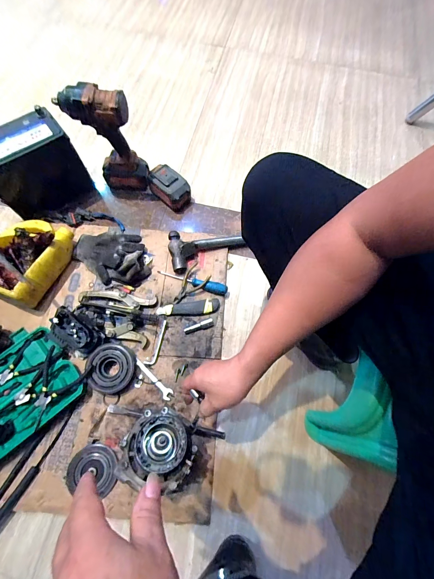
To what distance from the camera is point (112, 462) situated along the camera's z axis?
600 millimetres

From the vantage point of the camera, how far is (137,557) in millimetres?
166

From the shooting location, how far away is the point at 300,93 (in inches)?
42.24

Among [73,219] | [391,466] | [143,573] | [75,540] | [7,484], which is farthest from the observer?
[73,219]

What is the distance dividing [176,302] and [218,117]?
0.809 metres

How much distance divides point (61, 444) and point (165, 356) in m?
0.298

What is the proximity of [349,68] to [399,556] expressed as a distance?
1.614 m

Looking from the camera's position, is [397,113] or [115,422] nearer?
[115,422]

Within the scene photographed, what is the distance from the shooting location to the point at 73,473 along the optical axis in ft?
1.923

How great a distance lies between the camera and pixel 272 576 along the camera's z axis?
531mm

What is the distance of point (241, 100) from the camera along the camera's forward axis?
1.153 m

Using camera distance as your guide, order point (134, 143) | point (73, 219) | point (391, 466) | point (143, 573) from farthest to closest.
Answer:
point (134, 143) → point (73, 219) → point (391, 466) → point (143, 573)

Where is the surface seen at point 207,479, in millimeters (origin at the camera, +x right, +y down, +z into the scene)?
(-20, 415, 588)

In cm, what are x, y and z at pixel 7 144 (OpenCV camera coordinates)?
(-50.9, -35.1, 65.6)

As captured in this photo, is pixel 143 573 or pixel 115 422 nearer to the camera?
pixel 143 573

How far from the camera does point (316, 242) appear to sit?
312 millimetres

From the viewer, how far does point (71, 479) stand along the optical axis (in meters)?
0.583

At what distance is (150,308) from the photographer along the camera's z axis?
0.717 meters

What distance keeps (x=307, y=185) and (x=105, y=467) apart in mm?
689

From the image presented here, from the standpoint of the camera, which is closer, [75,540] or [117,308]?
[75,540]

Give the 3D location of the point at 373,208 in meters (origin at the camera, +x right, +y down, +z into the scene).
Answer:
(0.156, -0.080, 0.269)

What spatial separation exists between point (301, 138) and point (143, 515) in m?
1.183

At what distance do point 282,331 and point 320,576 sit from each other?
53.3 cm
